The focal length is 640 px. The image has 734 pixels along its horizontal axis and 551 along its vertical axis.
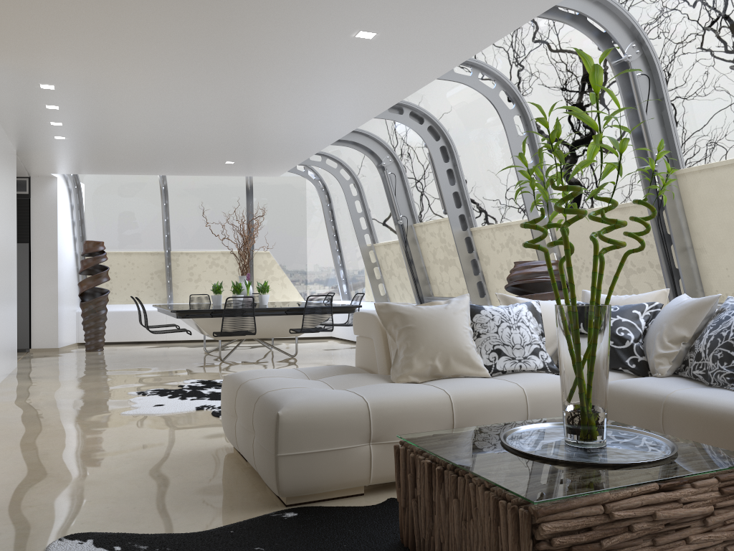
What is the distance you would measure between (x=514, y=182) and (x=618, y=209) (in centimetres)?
155

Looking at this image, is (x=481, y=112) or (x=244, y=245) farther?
(x=244, y=245)

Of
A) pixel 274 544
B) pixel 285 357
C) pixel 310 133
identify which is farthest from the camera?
pixel 285 357

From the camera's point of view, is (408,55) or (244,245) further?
(244,245)

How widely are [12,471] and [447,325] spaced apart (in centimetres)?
260

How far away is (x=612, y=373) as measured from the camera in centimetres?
378

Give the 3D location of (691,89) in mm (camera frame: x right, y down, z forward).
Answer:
(2493, -1430, 4886)

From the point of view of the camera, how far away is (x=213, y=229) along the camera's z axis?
39.7ft

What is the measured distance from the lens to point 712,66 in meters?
4.68

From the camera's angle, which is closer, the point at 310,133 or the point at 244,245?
the point at 310,133

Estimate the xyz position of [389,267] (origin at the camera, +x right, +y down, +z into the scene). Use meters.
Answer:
(0.38, -0.13, 10.60)

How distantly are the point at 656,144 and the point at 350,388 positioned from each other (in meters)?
3.36

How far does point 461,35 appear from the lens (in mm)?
4804

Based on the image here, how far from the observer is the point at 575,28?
194 inches

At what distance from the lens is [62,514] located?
289 centimetres

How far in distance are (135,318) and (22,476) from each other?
8.55 metres

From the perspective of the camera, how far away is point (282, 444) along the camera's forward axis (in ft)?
9.42

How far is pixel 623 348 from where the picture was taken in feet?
12.5

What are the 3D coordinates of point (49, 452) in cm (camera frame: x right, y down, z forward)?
(-200, 111, 400)

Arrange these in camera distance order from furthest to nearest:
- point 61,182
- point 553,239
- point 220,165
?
point 61,182, point 220,165, point 553,239

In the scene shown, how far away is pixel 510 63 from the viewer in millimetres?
6182

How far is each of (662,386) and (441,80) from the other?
15.0 ft

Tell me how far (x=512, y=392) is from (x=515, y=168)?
3672 millimetres
